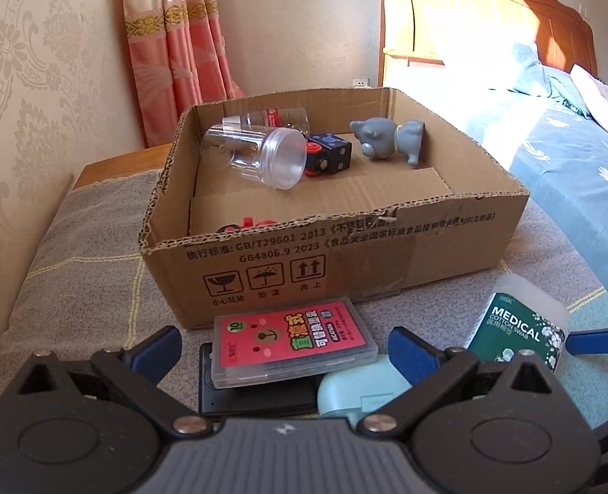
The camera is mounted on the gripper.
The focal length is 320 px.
Between point (410, 375) and point (466, 218), the more distant from the lens is point (466, 218).
Looking through the camera, point (179, 131) is about 27.1 centimeters away.
Seen from the camera, point (392, 52) lies at a depth of 112.0 centimeters.
